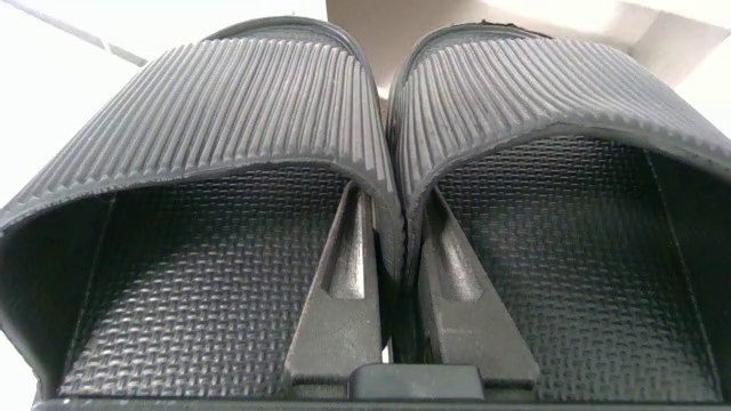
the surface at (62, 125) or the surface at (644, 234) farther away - the surface at (62, 125)
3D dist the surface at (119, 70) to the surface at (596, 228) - 1167 mm
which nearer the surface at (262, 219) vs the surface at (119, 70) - the surface at (262, 219)
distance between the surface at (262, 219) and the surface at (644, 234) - 148 mm
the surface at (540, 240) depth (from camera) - 146 mm
